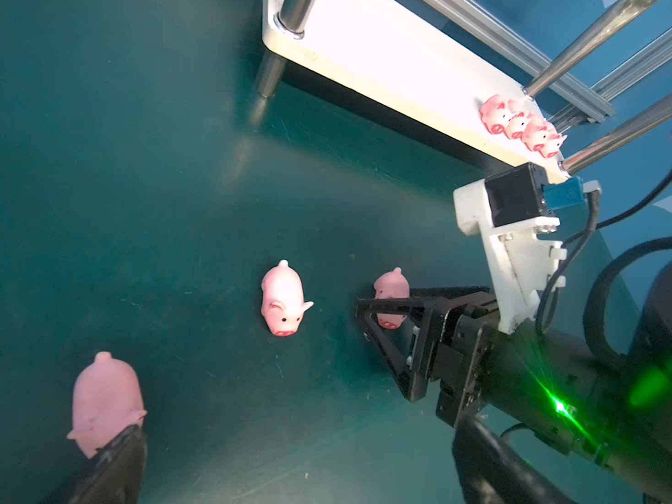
Work out how far the metal post at (647, 123) is from the camera's viewpoint. Reply in plain English.
=> The camera is 0.377 metres from the metal post at (647, 123).
need width of the pink pig at (284, 306)
Reply in plain English.
=> About 0.033 metres, judging by the image.
